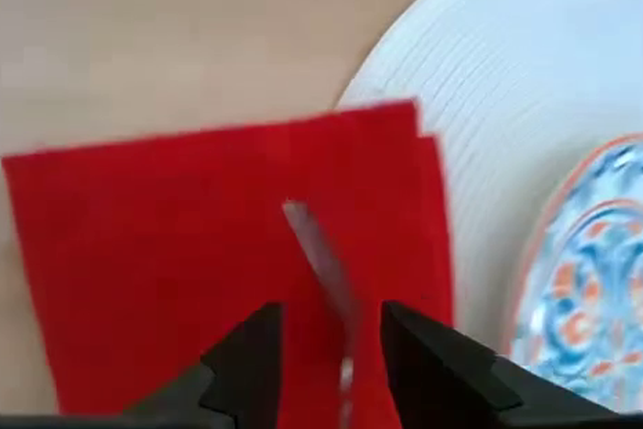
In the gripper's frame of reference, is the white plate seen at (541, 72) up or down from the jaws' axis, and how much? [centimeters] 6.0cm up.
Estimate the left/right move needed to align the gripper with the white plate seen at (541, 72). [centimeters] 9.4cm right.
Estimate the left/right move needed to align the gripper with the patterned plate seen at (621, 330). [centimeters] 14.5cm right.
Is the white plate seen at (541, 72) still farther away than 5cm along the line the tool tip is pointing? Yes.
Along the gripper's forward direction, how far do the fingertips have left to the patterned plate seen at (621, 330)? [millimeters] 87mm.
